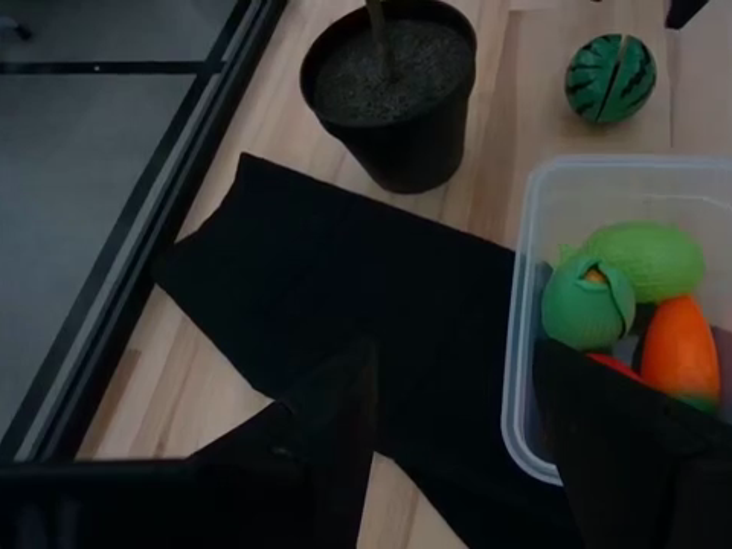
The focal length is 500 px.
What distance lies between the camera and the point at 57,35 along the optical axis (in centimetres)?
249.4

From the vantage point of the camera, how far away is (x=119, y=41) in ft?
7.65

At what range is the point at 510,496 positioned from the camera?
0.909 feet

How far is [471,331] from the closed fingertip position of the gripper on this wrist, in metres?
0.23

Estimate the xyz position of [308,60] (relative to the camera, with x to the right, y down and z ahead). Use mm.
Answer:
(-41, -157, 367)

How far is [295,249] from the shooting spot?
40.0 centimetres

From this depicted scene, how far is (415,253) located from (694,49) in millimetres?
301

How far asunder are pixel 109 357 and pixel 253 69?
0.32 m

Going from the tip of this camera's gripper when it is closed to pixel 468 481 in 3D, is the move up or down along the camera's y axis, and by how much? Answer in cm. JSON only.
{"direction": "down", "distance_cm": 10.3}

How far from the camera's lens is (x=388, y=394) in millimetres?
324

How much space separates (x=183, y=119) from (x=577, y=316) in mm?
1991

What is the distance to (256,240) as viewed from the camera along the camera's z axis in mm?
415

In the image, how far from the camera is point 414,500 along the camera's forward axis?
29.4 centimetres

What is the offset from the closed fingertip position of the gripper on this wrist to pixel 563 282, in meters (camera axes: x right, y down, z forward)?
(0.079, -0.016, 0.133)

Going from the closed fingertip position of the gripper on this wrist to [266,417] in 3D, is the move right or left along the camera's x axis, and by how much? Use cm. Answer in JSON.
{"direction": "left", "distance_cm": 3.5}

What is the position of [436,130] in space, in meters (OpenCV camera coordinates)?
(0.048, -0.097, 0.329)

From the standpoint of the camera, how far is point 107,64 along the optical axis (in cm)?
227.0

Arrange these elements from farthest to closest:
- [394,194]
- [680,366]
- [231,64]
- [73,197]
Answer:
1. [73,197]
2. [231,64]
3. [394,194]
4. [680,366]

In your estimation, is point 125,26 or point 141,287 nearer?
point 141,287

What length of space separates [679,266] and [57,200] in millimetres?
2137

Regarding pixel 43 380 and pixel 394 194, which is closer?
pixel 394 194

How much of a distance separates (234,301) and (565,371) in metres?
0.34

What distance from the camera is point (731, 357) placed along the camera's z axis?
225mm

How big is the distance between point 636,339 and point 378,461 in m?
0.17

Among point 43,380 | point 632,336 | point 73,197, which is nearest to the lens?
point 632,336

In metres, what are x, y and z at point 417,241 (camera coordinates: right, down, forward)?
(0.039, -0.025, 0.371)
